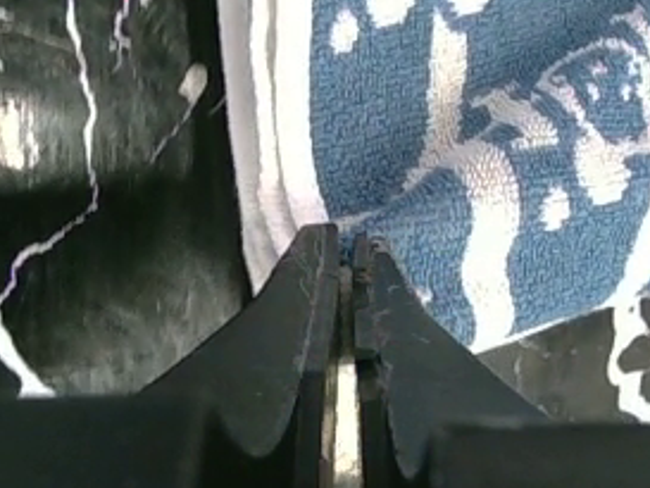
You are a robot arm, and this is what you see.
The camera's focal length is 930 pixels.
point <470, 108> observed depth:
18.0 centimetres
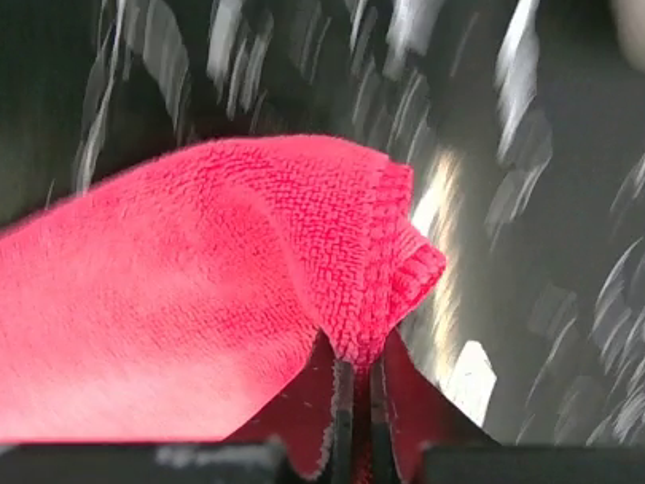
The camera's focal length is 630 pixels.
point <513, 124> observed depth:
20.6 centimetres
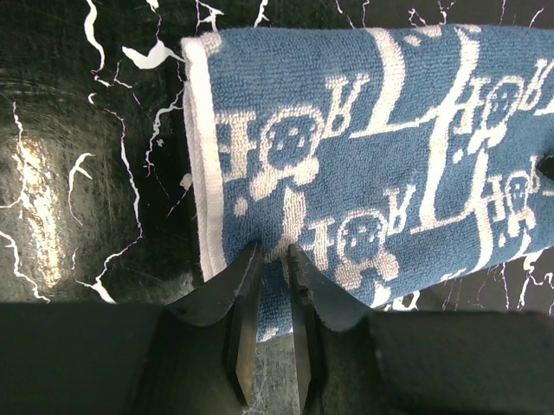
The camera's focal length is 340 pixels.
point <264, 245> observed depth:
13.8 centimetres
